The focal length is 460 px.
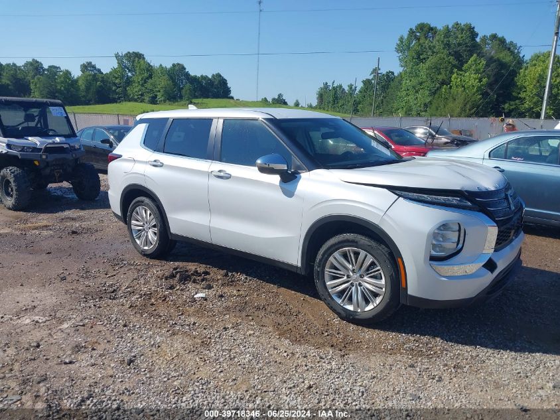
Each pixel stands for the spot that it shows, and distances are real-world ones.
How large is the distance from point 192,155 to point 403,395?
132 inches

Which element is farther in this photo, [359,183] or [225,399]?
[359,183]

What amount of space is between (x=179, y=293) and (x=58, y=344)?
130 cm

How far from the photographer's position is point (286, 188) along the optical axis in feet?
13.9

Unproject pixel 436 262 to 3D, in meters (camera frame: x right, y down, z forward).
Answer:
(1.18, 0.40, 3.48)

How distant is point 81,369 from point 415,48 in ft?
256

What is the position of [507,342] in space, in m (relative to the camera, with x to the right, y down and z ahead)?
(1.83, 1.06, 3.71)

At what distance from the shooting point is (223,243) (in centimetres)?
488

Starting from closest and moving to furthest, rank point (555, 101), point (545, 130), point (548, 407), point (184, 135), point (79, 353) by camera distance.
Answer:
point (548, 407), point (79, 353), point (184, 135), point (545, 130), point (555, 101)

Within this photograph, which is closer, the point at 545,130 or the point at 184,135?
the point at 184,135

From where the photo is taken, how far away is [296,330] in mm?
3930

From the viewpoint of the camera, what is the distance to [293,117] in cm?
481

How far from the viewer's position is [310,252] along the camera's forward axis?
13.8 ft

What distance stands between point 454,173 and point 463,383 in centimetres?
171

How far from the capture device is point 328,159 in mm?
4355

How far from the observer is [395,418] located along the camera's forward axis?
9.12 ft

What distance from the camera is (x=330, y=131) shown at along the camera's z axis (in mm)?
4781

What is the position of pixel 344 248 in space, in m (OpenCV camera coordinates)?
(0.55, 0.33, 3.92)

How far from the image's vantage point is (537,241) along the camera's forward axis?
6.75 metres

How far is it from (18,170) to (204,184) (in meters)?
5.86

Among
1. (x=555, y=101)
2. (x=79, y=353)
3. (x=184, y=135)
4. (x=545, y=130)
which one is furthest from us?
(x=555, y=101)

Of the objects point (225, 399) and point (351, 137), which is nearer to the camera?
point (225, 399)

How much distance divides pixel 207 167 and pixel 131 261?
1.79 metres
